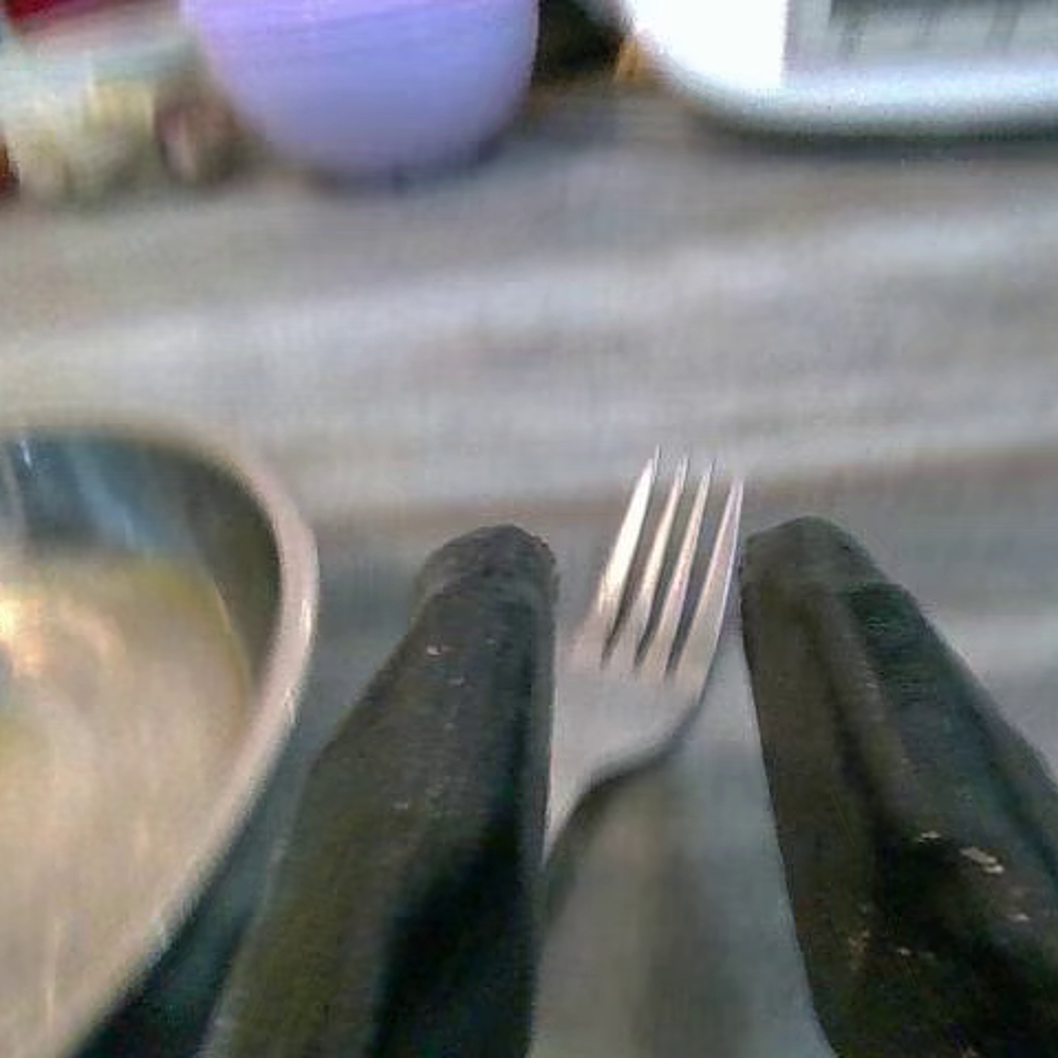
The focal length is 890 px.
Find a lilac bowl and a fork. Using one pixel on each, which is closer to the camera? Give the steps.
Lilac bowl: pixel (362, 89), depth: about 32.2 cm
Fork: pixel (635, 662), depth: about 14.4 cm
Compare the depths: 14.4 < 32.2
Answer: fork
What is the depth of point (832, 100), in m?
0.309
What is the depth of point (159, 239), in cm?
35.3
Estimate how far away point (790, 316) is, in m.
0.237
